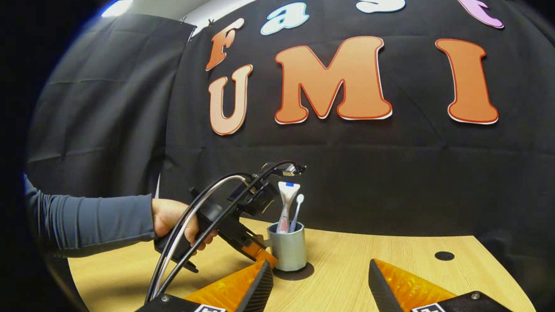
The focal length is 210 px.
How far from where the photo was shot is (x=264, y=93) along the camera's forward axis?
666 millimetres

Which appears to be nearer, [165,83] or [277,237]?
[277,237]

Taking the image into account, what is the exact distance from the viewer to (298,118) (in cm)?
59.5

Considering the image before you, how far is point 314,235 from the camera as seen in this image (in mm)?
534

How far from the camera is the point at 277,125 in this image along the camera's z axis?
64.4 cm

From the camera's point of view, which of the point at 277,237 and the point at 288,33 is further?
the point at 288,33

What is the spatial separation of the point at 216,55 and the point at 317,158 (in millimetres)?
781

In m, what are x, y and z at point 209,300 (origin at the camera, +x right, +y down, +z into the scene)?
(-0.046, 0.089, 0.081)

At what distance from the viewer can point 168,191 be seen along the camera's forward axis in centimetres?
94.6

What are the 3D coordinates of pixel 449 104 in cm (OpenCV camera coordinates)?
(41.2, -16.8, 34.6)

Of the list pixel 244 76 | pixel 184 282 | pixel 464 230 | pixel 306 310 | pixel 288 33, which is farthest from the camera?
pixel 244 76

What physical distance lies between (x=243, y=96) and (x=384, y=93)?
0.494 metres

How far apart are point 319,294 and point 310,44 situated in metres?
0.747

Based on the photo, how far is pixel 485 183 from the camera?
0.295 meters

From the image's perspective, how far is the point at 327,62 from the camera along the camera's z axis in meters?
0.527

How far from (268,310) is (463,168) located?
1.828ft

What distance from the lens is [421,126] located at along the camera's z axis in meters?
0.398
